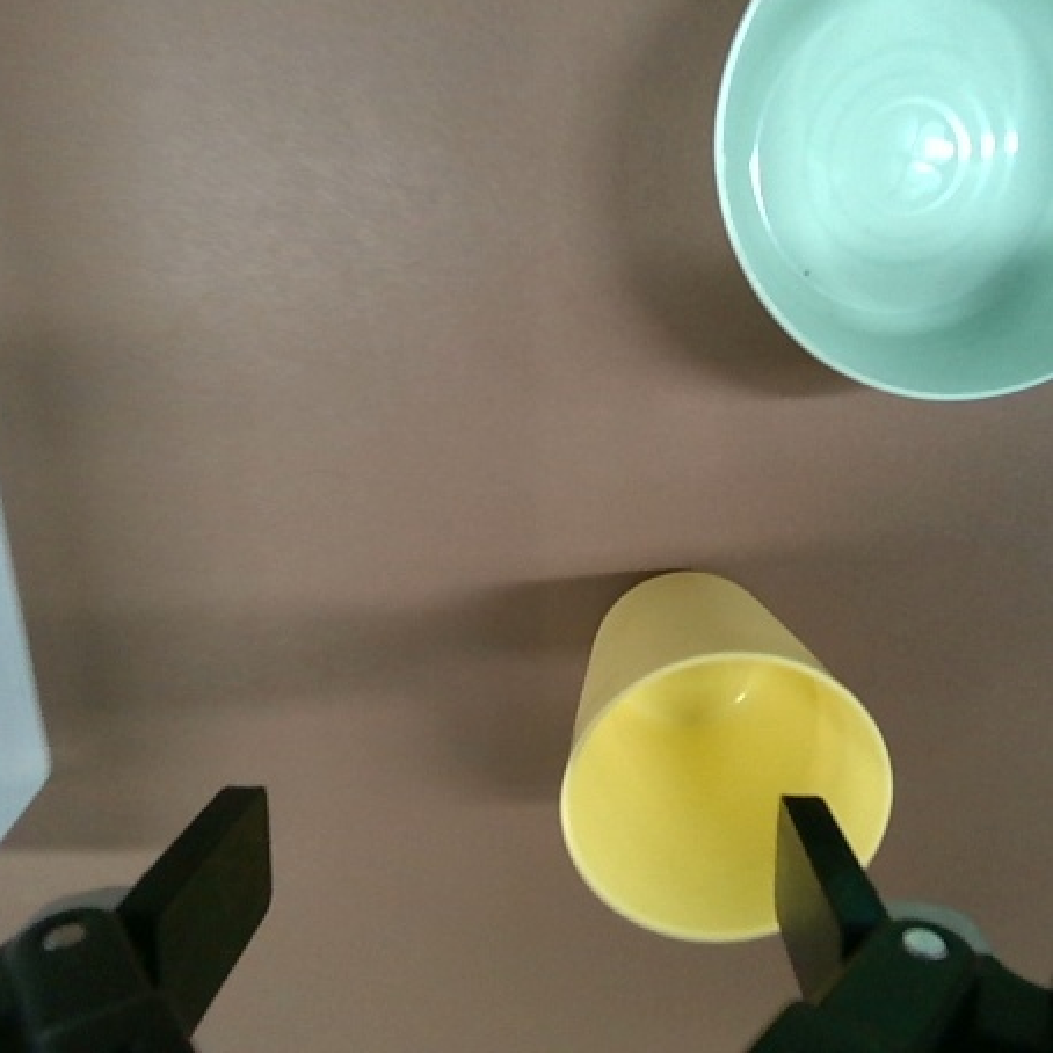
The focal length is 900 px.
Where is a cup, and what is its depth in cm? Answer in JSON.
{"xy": [708, 715], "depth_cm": 28.7}
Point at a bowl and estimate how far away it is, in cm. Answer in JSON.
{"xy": [977, 135], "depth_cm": 24.2}
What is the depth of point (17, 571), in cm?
27.4
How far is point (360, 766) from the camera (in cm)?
29.4
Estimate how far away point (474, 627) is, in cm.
28.1
